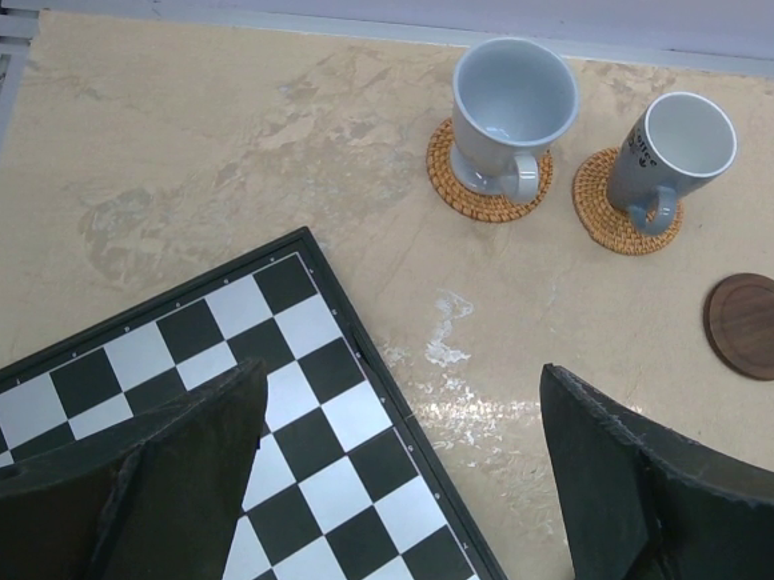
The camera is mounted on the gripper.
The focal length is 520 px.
Input: Cutting the print down the middle and keeping only the left piece, would you still have most of the dark brown round wooden coaster seen at column 757, row 328?
(a) no
(b) yes
Output: a
Input: Turning the photo upside down by spinning it 180 degrees, on which side would the dark brown round wooden coaster seen at column 757, row 328 appear, right or left?
(a) right
(b) left
Output: b
